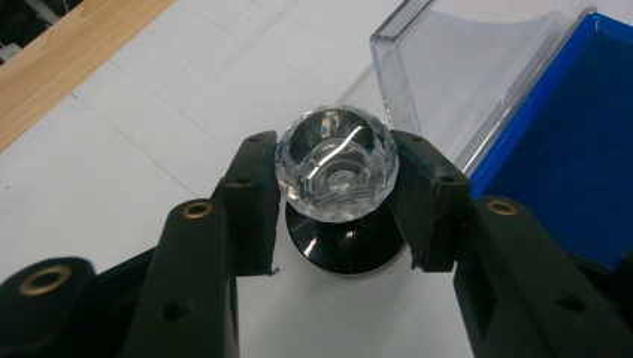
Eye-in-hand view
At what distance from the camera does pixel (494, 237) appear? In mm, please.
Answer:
around 66 mm
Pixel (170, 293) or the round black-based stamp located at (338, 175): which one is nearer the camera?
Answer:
pixel (170, 293)
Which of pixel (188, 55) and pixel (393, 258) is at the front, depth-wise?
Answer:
pixel (393, 258)
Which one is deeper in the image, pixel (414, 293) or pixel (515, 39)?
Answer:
pixel (515, 39)
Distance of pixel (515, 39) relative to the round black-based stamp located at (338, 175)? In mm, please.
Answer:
around 155 mm
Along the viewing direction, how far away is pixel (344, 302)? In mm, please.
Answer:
around 139 mm
